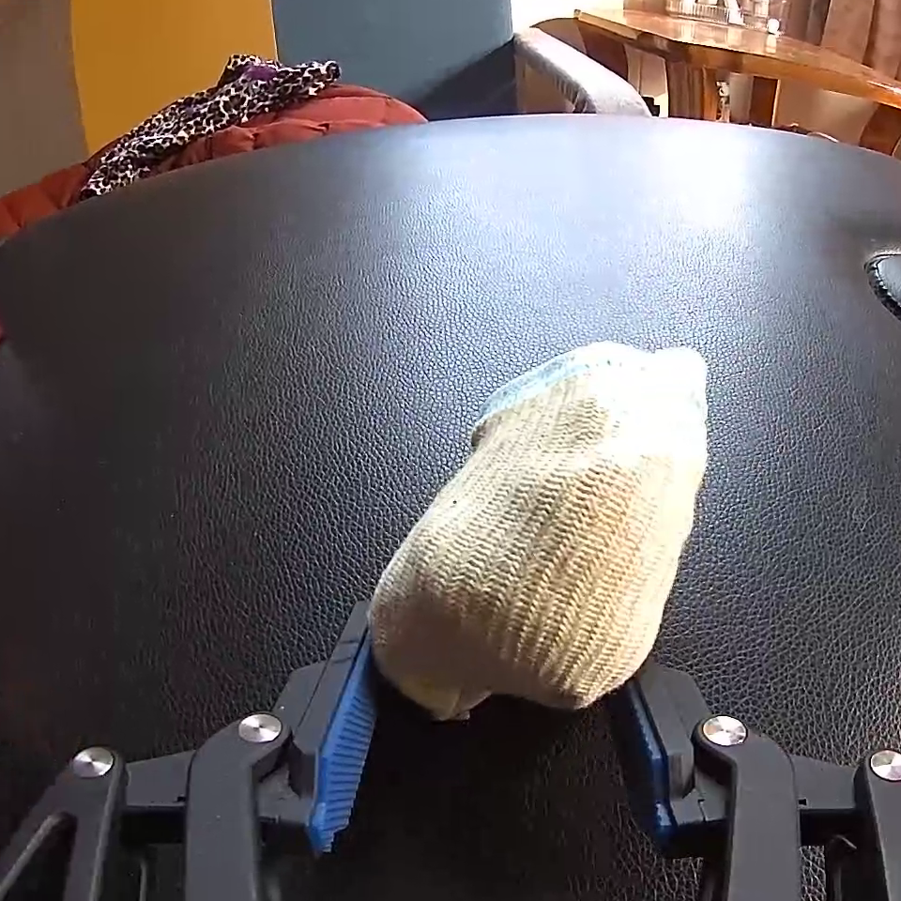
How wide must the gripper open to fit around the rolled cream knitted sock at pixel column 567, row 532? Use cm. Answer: 4.0 cm.
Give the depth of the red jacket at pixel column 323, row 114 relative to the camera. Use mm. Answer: 506 mm.
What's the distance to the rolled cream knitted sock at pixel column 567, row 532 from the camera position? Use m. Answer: 0.080 m.
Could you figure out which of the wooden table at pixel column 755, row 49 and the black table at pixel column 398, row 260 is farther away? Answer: The wooden table.
